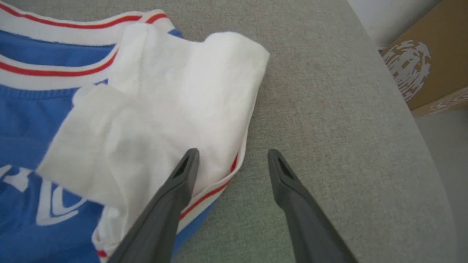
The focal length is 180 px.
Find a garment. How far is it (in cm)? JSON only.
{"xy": [173, 106], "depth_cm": 11.8}
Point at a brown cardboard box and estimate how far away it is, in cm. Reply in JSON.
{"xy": [425, 57], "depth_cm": 49.5}
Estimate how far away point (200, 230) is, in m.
0.11
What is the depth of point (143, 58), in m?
0.12
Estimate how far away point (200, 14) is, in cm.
17.0
